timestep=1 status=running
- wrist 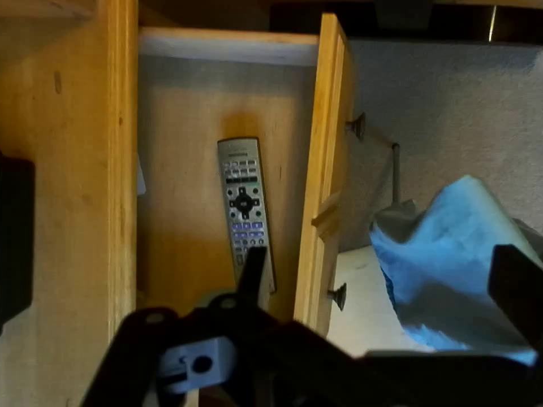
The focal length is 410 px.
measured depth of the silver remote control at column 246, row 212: 51.7 centimetres.
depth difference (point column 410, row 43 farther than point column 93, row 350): 54.0 centimetres.
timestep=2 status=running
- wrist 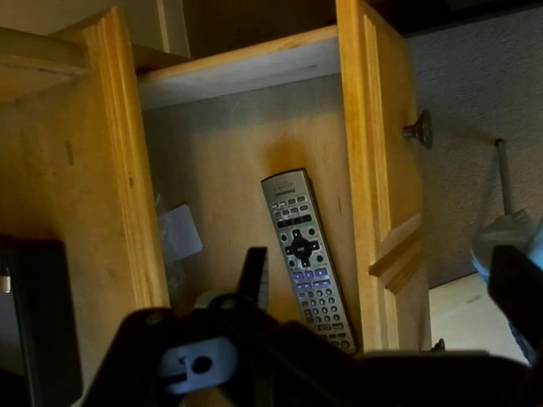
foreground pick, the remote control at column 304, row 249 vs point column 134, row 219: Point column 134, row 219.
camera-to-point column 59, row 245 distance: 38.1 centimetres.
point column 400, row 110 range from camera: 31.6 centimetres.
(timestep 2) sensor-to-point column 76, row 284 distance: 38.2 centimetres.
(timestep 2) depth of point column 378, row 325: 29.2 centimetres.
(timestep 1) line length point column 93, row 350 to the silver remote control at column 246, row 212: 21.9 centimetres.
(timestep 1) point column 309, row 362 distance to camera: 8.4 centimetres.
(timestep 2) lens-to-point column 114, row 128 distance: 33.3 centimetres.
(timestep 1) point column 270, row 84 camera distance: 50.2 centimetres.
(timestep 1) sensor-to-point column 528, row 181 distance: 93.6 centimetres.
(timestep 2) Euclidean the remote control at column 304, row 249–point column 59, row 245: 22.4 centimetres.
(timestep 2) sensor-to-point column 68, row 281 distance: 38.6 centimetres.
